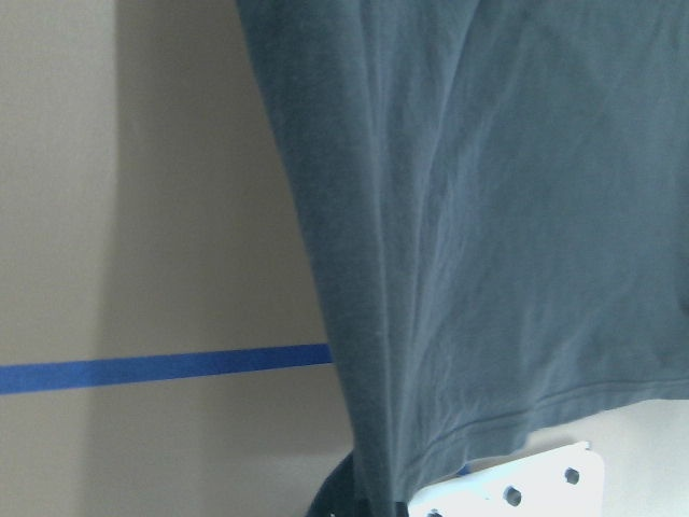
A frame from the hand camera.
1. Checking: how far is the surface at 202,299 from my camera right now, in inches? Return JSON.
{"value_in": 8.3}
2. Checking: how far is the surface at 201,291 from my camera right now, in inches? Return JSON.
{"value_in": 8.3}
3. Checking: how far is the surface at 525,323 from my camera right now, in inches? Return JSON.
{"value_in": 11.2}
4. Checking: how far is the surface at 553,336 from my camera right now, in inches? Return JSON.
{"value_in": 11.8}
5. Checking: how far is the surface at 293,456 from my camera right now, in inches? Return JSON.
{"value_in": 9.6}
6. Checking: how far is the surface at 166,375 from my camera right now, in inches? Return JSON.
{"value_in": 8.2}
